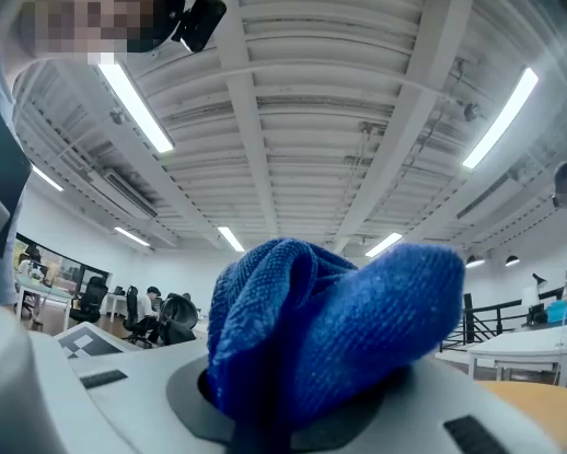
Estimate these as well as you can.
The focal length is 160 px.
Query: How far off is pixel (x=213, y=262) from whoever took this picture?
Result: 11.8 ft
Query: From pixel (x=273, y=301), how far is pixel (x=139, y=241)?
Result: 16.0 ft
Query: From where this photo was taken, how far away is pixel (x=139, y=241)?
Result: 11.0 ft
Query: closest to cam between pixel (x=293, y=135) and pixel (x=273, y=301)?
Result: pixel (x=273, y=301)
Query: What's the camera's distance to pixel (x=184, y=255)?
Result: 11.9 ft
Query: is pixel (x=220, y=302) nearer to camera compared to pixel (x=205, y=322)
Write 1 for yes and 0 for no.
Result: 1
